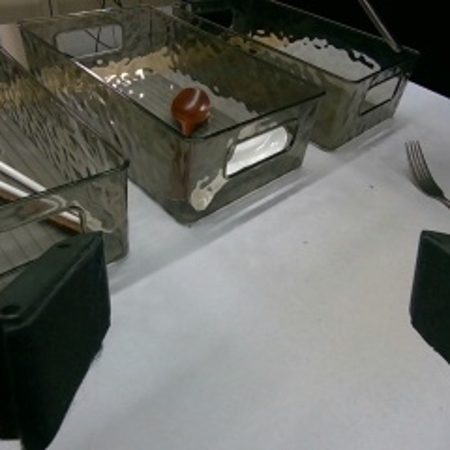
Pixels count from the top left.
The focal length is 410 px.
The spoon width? 3.8 centimeters
